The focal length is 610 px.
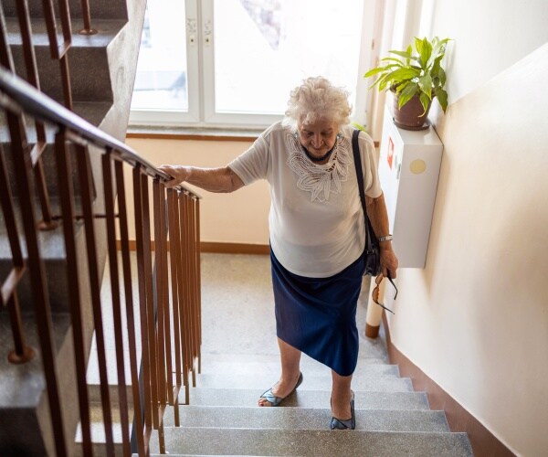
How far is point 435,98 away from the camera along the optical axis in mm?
2855

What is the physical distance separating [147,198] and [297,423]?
1.37 metres

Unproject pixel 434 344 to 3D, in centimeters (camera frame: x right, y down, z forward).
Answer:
(74, 53, 281)

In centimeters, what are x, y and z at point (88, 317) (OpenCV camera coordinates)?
(-50, 24, 163)

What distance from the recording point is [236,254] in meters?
4.77

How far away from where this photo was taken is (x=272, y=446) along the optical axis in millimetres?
2340

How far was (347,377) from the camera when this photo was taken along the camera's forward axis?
8.46 ft

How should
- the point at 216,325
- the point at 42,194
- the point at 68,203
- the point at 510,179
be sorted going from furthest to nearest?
the point at 216,325
the point at 510,179
the point at 42,194
the point at 68,203

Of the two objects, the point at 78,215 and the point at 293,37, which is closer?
the point at 78,215

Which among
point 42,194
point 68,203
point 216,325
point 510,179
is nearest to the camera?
point 68,203

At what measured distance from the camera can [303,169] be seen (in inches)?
85.3

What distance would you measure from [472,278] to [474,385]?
0.40 m

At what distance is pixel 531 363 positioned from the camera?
1814mm

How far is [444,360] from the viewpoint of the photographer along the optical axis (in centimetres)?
266

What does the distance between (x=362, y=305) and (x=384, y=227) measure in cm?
194

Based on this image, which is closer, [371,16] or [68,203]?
[68,203]

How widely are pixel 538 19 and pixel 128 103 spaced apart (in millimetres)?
1347

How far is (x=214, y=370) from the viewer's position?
11.2 ft

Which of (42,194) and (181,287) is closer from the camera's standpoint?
(42,194)

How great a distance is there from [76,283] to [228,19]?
130 inches

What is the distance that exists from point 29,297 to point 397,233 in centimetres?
184

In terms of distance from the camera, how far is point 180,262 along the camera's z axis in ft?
7.59

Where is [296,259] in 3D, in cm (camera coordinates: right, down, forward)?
(9, 12, 236)
